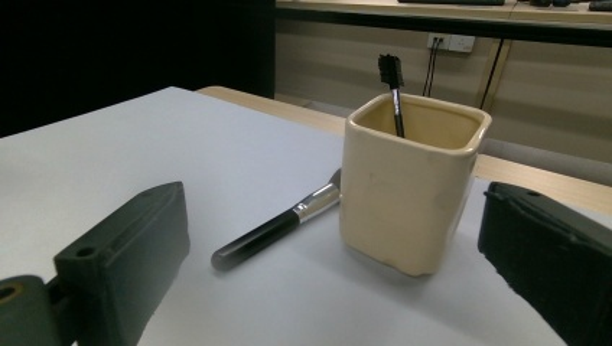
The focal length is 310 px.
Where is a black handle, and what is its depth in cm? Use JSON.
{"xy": [251, 242], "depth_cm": 24.7}
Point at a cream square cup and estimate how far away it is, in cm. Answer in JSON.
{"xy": [406, 175], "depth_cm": 18.8}
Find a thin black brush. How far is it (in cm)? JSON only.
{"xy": [390, 64], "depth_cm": 24.3}
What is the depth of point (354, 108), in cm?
163.1
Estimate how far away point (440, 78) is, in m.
1.340
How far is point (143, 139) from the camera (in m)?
0.430
